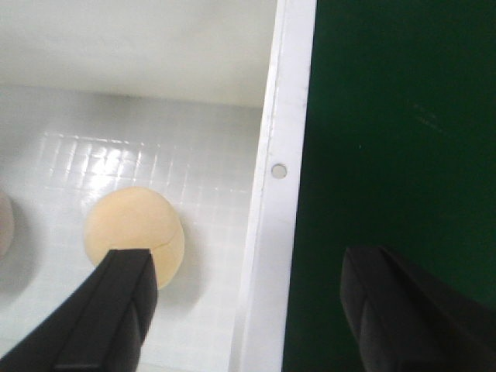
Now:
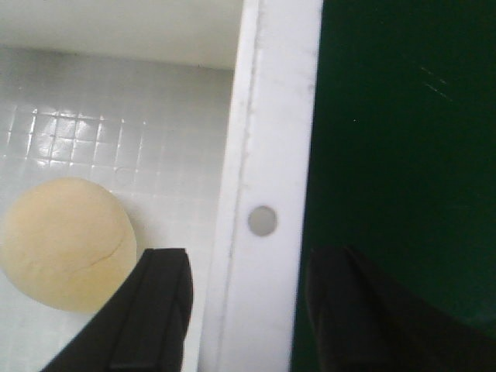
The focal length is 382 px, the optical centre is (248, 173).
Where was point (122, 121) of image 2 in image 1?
[174, 147]
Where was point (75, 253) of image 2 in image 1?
[142, 239]
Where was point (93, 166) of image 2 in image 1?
[151, 181]
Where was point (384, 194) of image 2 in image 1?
[384, 203]
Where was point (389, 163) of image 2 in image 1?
[388, 178]
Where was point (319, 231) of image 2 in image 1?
[331, 233]
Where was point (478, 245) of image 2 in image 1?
[467, 245]
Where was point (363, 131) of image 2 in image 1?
[365, 153]
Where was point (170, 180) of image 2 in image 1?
[210, 193]
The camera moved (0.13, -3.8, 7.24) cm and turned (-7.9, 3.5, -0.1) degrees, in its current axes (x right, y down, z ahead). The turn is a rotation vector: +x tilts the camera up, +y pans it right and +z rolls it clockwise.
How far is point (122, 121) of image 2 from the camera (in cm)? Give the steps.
Same point in image 1: (174, 147)
Lens distortion: small
Corrected for the turn = (174, 147) rotated by (7.9, -3.5, 0.1) degrees = (148, 92)
Parallax in y = 92 - 121 = -29 px
Pixels from centre = 92 - 173 = -81 px
Depth = (focal length · move down - pixels from centre · move ahead) / parallax = (382 · (-3.8) - (-81) · 7.24) / (-29) = (-1451.6 - (-586.44)) / (-29) = -865.16 / (-29) = 29.8 cm
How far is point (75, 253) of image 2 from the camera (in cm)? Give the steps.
Same point in image 1: (142, 239)
Lens distortion: small
Corrected for the turn = (142, 239) rotated by (7.9, -3.5, 0.1) degrees = (118, 186)
Parallax in y = 186 - 253 = -67 px
Pixels from centre = 186 - 173 = 13 px
Depth = (focal length · move down - pixels from centre · move ahead) / parallax = (382 · (-3.8) - 13 · 7.24) / (-67) = (-1451.6 - 94.12) / (-67) = -1545.72 / (-67) = 23.1 cm
